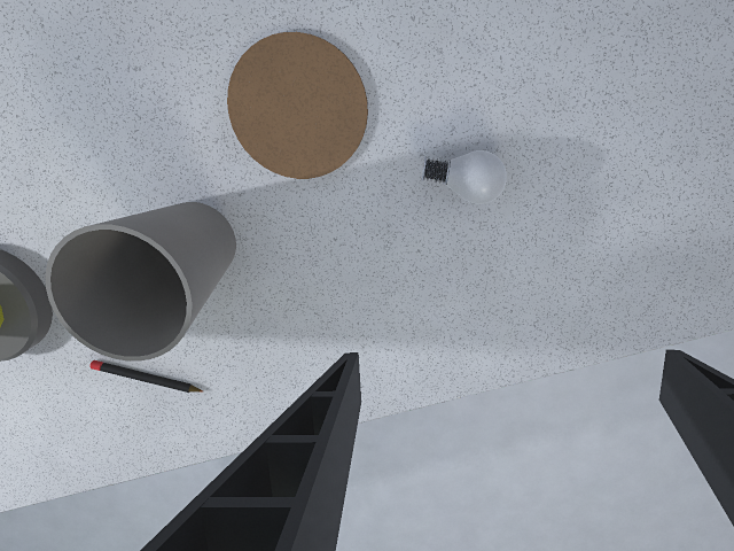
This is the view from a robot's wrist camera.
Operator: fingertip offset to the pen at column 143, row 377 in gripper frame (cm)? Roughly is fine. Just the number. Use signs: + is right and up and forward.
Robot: -25, -16, 27
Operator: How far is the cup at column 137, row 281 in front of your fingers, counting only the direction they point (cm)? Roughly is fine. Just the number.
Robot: 23
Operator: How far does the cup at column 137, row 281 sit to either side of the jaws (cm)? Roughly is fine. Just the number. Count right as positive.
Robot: -22
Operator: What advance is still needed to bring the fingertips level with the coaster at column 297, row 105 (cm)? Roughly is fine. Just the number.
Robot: 27
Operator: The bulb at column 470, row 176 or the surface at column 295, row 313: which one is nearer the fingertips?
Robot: bulb at column 470, row 176
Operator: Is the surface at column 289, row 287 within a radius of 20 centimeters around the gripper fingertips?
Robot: nope
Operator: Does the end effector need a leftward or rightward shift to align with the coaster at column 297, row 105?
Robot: left
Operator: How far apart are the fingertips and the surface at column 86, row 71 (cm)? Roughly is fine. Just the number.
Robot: 38
